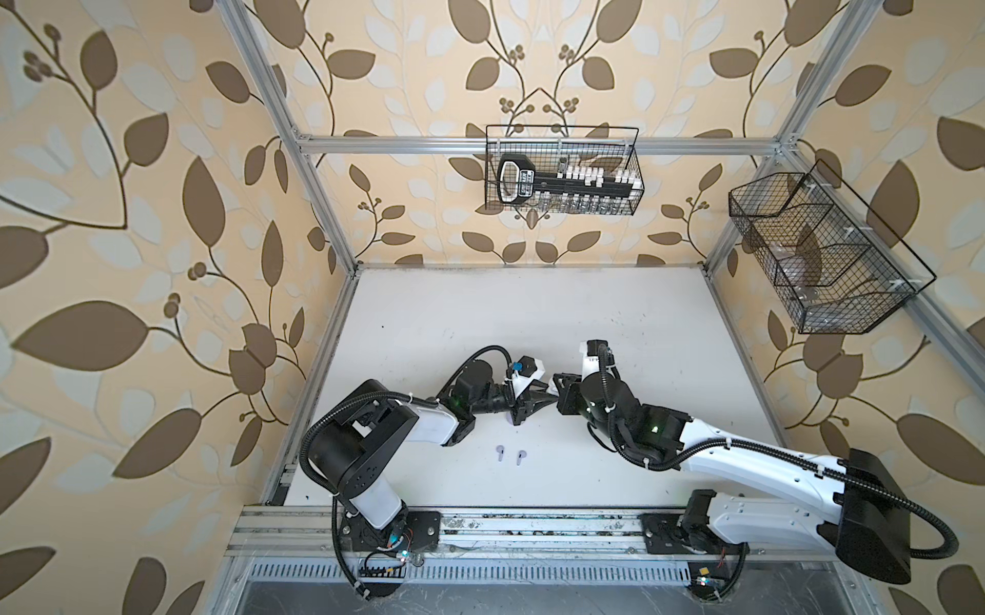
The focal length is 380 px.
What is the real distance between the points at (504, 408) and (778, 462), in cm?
45.0
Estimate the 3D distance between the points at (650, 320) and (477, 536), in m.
0.718
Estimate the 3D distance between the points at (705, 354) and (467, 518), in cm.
73.0
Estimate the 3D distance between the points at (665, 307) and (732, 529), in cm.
63.4
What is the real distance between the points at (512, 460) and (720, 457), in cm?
46.5
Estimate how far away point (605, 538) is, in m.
0.755
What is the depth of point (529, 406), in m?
0.749
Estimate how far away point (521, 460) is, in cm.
84.7
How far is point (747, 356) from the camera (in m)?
1.064
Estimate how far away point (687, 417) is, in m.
0.562
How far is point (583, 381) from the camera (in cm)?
60.5
